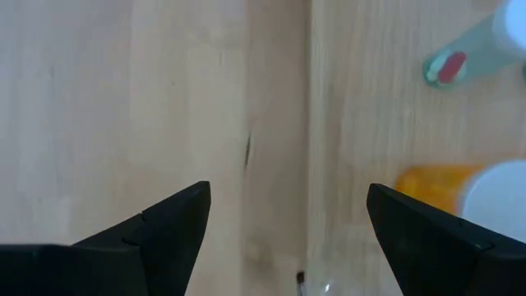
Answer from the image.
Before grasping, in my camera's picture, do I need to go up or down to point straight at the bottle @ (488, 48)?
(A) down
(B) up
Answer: (B) up
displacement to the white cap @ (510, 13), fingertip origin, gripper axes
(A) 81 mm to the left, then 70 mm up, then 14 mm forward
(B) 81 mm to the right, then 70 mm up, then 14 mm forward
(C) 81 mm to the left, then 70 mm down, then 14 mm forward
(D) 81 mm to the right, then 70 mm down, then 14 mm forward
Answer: (B) 81 mm to the right, then 70 mm up, then 14 mm forward
